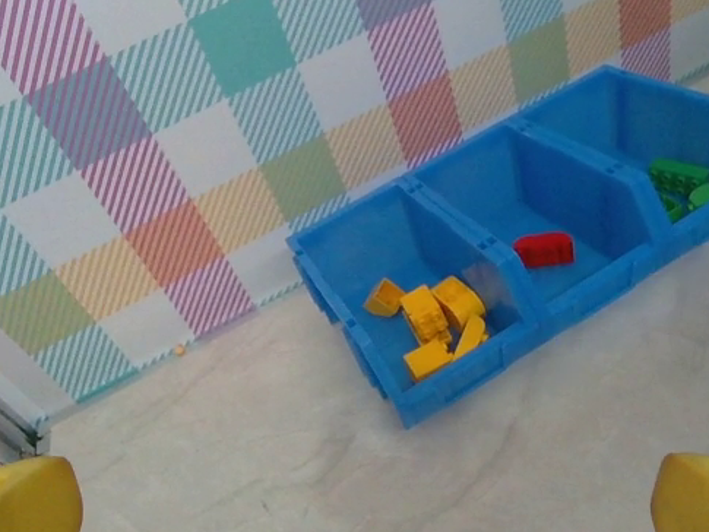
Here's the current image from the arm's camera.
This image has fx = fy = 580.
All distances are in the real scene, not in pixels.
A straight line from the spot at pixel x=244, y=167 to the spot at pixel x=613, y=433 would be 47.5 cm long.
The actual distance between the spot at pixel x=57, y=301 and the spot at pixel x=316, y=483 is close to 37.7 cm.
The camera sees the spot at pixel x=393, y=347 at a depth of 62.3 cm.
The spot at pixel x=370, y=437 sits 55.0 cm from the camera.
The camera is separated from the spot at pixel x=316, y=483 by 53.2 cm.
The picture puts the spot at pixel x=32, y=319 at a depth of 67.0 cm.
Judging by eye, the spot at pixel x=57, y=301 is 67.1 cm from the camera.
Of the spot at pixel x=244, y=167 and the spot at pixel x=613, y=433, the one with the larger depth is the spot at pixel x=244, y=167.
